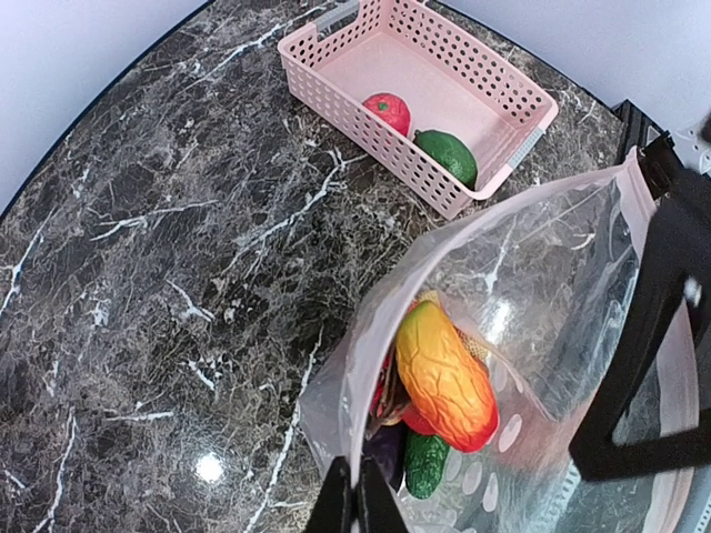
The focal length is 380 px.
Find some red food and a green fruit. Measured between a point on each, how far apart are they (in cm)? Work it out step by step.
Red food: pixel (389, 106), depth ≈ 39.2 cm
Green fruit: pixel (442, 147), depth ≈ 37.8 cm
Difference across the image ≈ 7.4 cm
Depth difference = 39.2 - 37.8 = 1.4 cm
Total distance = sqrt(difference across the image^2 + depth difference^2) = sqrt(7.4^2 + 1.4^2) = 7.5 cm
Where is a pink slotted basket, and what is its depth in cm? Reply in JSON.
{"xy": [401, 49], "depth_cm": 49.8}
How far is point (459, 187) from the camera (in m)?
0.351
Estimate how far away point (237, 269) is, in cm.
39.8
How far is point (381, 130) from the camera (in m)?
0.381
